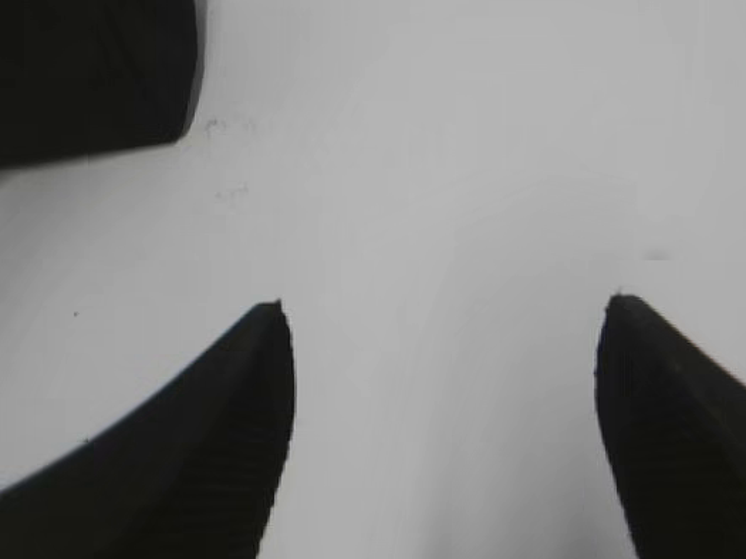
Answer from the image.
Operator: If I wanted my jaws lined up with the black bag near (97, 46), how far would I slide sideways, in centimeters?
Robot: 18.9 centimeters to the left, roughly.
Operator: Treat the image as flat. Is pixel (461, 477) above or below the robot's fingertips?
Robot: In the image, pixel (461, 477) is below the robot's fingertips.
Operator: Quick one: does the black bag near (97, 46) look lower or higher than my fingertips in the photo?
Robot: In the photo, the black bag near (97, 46) appears higher than the fingertips.
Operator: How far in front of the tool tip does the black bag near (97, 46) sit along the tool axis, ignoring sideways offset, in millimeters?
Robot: About 299 millimeters, forward only.
